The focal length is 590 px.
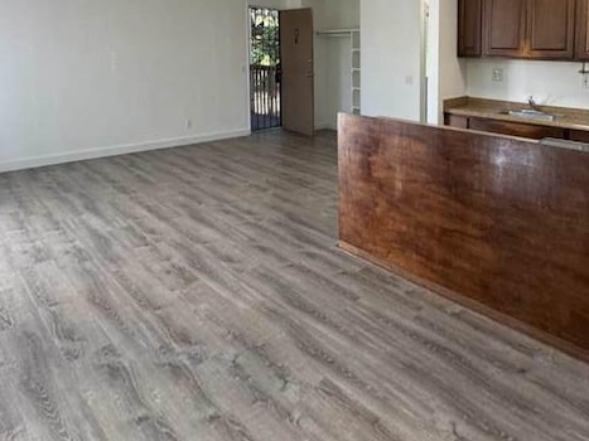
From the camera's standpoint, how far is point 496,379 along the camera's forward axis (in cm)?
255

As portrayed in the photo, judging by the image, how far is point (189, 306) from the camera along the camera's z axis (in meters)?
3.41

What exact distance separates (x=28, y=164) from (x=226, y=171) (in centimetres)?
245

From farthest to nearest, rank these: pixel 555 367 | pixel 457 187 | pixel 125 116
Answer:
pixel 125 116 → pixel 457 187 → pixel 555 367

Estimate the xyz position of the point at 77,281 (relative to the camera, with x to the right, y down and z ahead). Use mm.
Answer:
(-1379, 391, 3840)

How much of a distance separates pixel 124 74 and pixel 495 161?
245 inches

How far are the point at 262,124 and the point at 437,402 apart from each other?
8799 millimetres

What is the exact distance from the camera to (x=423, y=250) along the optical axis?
3.51 m

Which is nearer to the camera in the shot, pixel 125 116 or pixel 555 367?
pixel 555 367

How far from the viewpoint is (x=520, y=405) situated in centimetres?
236

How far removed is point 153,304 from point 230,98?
6.33m

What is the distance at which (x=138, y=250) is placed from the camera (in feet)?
14.4

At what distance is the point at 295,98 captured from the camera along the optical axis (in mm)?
9899

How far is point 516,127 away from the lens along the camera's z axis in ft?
17.5

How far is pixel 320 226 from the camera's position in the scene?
4.86 meters

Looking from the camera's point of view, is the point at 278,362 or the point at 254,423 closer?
the point at 254,423

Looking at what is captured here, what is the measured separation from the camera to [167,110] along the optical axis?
8.54m

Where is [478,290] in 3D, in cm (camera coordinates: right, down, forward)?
(101, 38, 317)

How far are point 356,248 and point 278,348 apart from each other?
140 cm

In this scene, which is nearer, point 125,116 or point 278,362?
point 278,362

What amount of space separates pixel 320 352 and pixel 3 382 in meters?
1.43

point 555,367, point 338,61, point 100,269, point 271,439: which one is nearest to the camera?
point 271,439

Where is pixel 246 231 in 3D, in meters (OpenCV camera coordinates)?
(-0.38, 0.09, 4.77)
